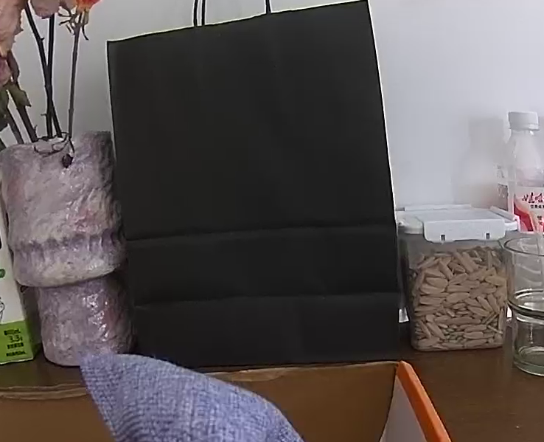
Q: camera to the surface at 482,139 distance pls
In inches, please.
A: 22.8 in.
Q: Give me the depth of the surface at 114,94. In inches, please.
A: 20.0 in.
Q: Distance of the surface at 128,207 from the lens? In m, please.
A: 0.516 m.
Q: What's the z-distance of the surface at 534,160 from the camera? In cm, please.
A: 53.1 cm.
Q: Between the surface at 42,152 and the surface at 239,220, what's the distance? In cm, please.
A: 20.2 cm.
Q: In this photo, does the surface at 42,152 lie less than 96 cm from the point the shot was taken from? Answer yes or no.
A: Yes.
